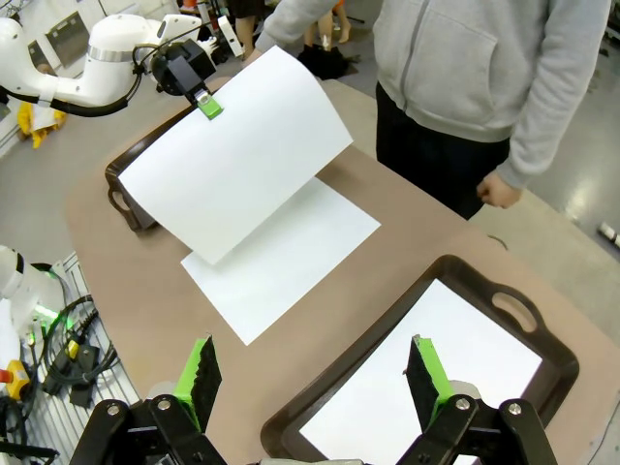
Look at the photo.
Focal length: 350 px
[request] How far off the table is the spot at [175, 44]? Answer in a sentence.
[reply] Its height is 29.5 centimetres.
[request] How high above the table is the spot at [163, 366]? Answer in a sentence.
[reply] It's 0.0 centimetres up.
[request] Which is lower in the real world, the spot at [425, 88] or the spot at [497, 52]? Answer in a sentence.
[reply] The spot at [425, 88] is lower.
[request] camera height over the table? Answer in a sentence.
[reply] The camera is at 49.3 centimetres.
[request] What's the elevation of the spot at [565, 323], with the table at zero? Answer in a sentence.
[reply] Its height is 0.0 centimetres.
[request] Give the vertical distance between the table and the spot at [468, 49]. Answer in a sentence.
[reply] Its height is 22.3 centimetres.
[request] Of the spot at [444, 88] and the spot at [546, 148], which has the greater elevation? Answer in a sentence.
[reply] The spot at [444, 88] is higher.
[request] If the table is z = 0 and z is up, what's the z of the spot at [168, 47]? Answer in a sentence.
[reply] It's 29.6 centimetres up.
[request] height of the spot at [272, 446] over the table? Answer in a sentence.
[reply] It's 2.3 centimetres up.
